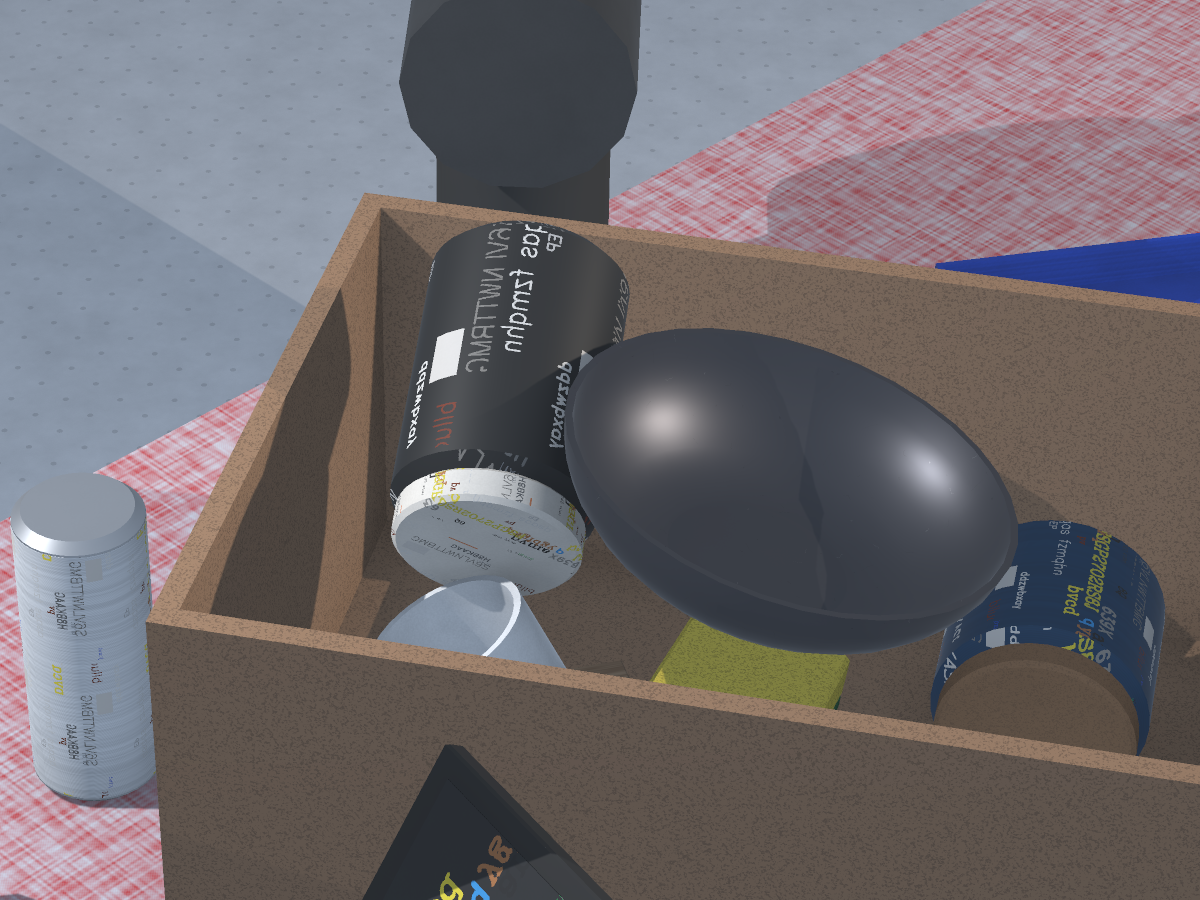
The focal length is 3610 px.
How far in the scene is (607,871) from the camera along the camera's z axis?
1326 mm

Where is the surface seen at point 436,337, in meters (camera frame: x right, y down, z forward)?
(-0.064, -0.044, 1.417)

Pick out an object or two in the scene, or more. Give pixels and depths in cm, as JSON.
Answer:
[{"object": "can", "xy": [85, 633], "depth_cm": 142.2}, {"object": "bowl", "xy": [785, 491], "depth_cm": 144.3}]

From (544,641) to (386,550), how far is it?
0.233 meters

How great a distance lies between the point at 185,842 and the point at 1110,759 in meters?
0.354

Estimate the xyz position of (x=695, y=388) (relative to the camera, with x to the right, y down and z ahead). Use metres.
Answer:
(0.038, -0.025, 1.443)

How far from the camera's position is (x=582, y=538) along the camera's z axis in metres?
1.393

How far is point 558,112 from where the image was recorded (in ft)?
5.241

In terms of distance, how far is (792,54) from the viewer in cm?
362.2

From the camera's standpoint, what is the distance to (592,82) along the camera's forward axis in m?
1.588

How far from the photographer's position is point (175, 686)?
1.319m

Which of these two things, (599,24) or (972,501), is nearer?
(972,501)

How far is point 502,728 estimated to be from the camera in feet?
4.253

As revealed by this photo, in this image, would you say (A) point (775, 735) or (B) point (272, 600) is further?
(B) point (272, 600)

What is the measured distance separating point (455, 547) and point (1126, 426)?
304mm

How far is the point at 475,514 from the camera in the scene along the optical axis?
1376mm

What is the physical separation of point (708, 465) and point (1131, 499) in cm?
20.8

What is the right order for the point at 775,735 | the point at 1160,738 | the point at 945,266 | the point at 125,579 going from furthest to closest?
the point at 945,266
the point at 1160,738
the point at 125,579
the point at 775,735
